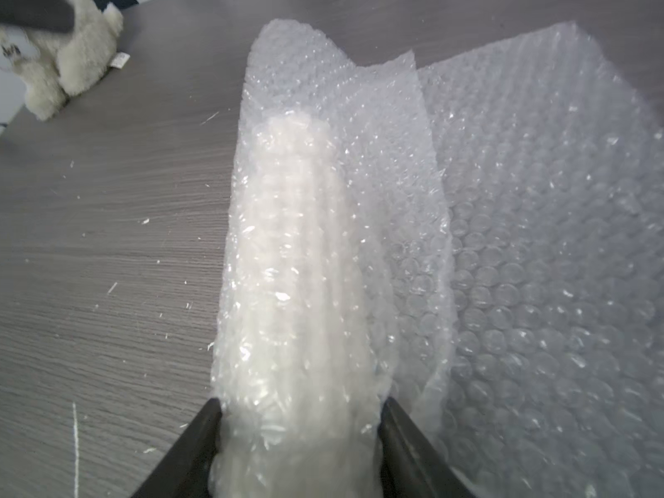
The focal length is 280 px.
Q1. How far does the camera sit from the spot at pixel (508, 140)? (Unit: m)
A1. 0.158

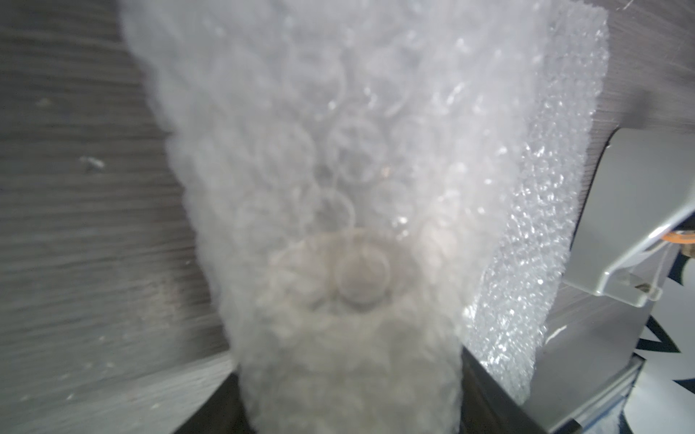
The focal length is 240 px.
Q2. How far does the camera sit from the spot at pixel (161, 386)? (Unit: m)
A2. 0.089

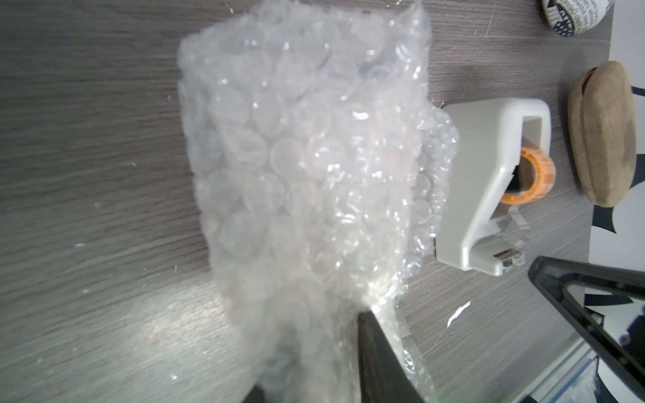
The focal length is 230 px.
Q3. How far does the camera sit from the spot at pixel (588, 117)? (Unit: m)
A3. 0.209

